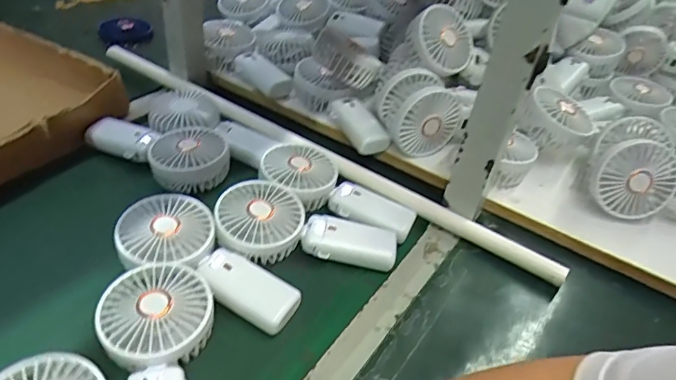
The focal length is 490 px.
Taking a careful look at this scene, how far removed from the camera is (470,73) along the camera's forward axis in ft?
2.121

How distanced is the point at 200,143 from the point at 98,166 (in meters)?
0.123

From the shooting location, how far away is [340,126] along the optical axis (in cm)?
62.0

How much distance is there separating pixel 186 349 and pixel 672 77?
0.848 m

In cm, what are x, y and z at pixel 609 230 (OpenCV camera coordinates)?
(30.1, 4.5, 54.4)

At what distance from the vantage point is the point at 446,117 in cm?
58.3

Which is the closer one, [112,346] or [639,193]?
[112,346]

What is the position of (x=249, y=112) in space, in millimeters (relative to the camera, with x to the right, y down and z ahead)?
(-115, -100, 637)

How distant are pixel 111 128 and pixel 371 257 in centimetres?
34.8

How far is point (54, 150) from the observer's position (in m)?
0.556

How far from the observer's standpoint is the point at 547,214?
0.550 meters

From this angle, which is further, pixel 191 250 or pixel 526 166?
pixel 526 166

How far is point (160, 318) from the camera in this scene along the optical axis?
385mm

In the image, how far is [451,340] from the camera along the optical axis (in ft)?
1.432

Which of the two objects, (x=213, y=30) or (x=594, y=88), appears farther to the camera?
(x=594, y=88)

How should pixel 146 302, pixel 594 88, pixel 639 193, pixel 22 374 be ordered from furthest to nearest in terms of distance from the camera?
pixel 594 88, pixel 639 193, pixel 146 302, pixel 22 374

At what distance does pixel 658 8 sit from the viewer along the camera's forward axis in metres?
0.840

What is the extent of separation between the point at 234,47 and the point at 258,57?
0.137 ft

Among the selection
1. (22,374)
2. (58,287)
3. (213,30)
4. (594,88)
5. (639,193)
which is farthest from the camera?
(594,88)

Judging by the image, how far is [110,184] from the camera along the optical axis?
0.545 m

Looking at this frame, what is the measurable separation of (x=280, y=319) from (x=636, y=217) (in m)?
0.416

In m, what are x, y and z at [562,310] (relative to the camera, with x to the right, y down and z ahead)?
(0.216, 0.116, 0.471)

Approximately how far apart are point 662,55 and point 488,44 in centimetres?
39.0
